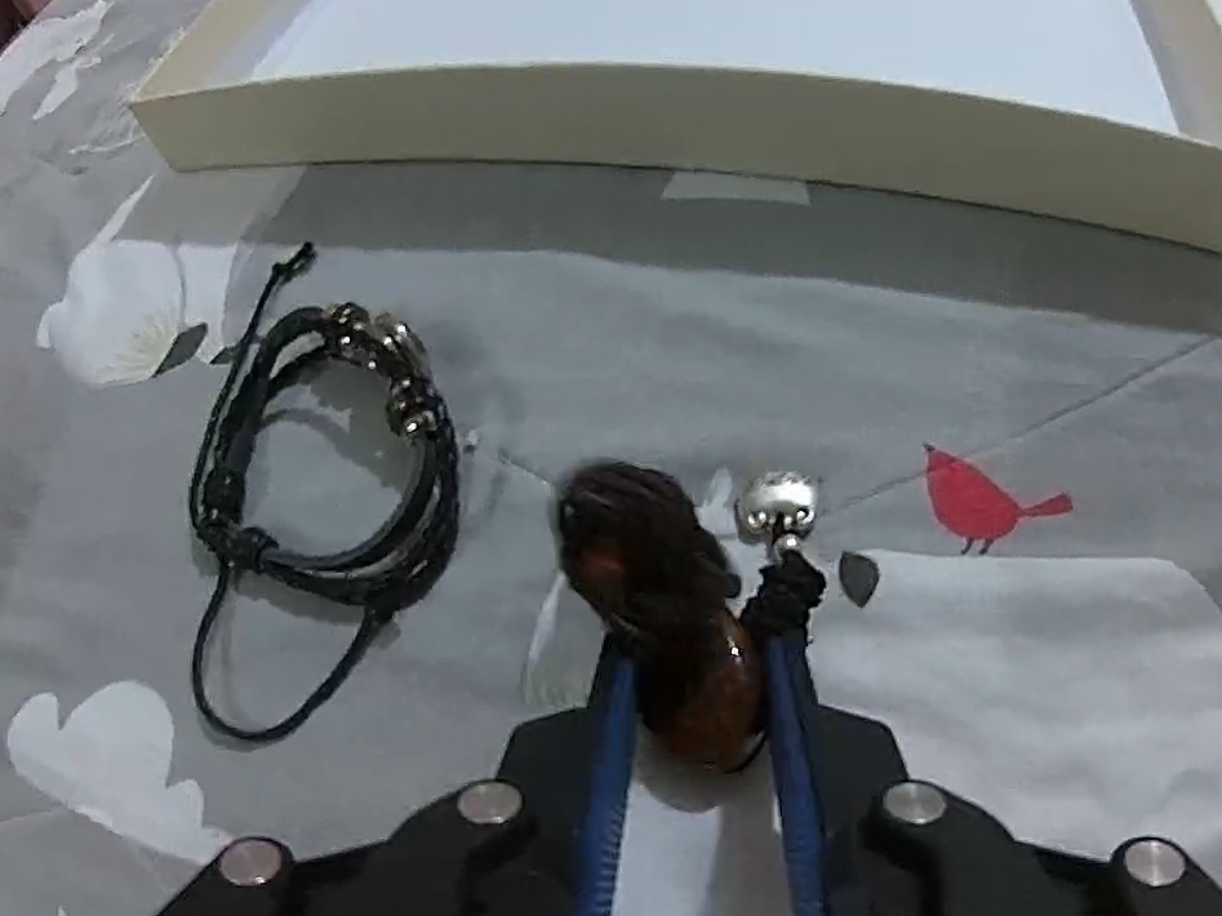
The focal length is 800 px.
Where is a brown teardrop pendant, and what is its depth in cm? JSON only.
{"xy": [694, 670], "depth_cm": 11.1}
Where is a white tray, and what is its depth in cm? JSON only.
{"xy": [694, 142], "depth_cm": 18.1}
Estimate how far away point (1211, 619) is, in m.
0.129
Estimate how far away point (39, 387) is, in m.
0.184
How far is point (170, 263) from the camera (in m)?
0.199
